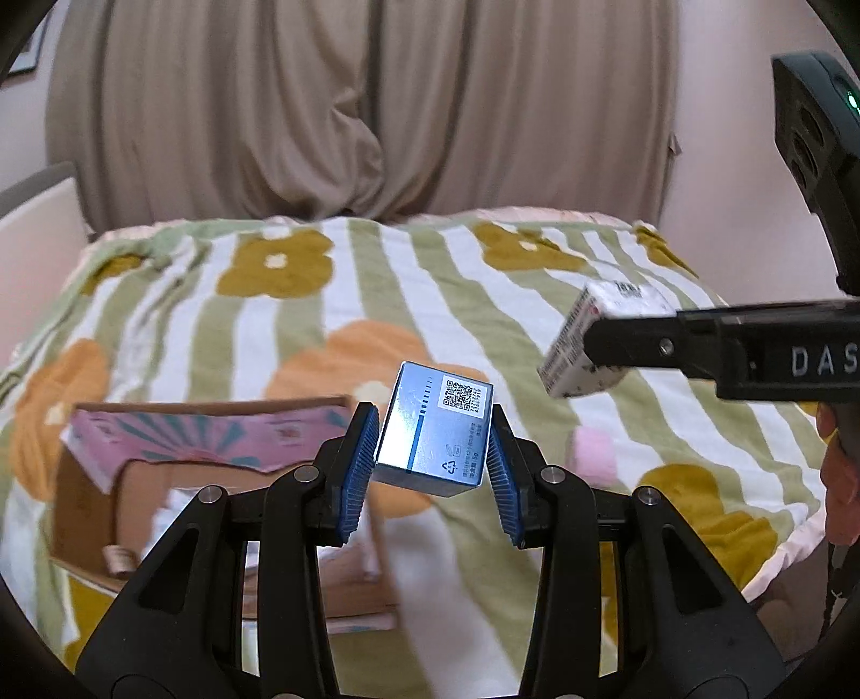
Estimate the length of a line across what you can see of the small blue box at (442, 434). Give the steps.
Physical size ≈ 3.2 cm
Edges: (385, 419), (487, 446)
Size in pixels = √((487 - 385)² + (446 - 419)²) = 106 px
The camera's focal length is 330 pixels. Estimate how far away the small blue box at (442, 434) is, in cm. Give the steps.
Depth = focal length × physical size / size in pixels = 330 × 3.2 / 106 = 10.0 cm
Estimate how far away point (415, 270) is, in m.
0.641
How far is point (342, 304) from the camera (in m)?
0.538
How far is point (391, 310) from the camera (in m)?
0.528
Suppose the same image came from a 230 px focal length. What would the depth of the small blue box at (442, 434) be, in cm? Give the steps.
Depth = focal length × physical size / size in pixels = 230 × 3.2 / 106 = 6.9 cm
